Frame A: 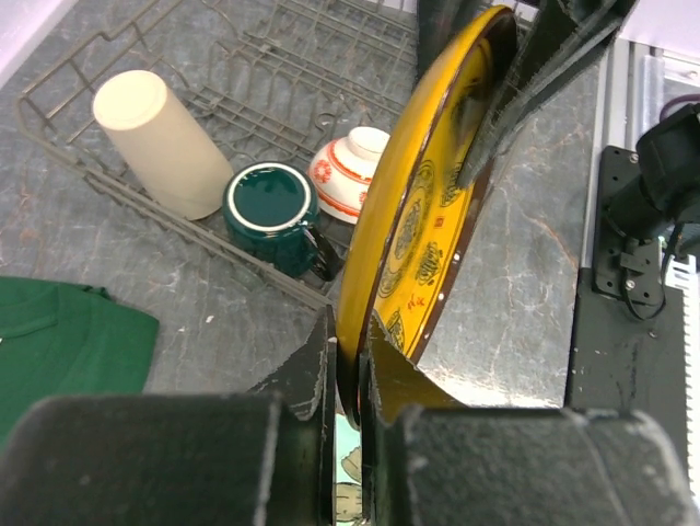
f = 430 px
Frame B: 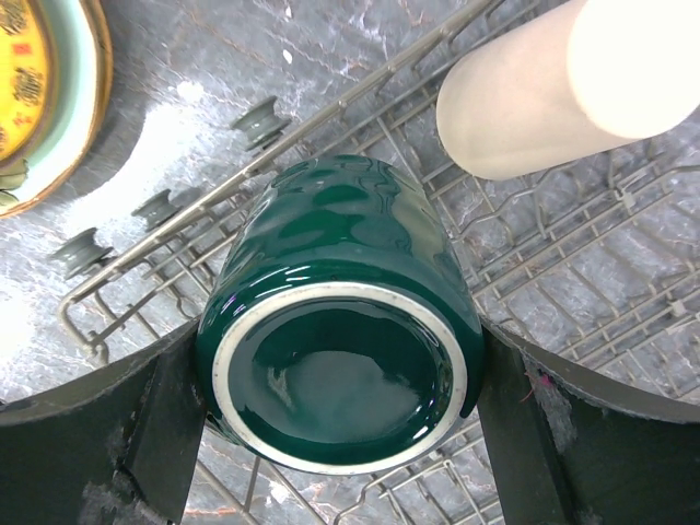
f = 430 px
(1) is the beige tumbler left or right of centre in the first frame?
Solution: left
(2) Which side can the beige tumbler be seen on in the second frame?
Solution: right
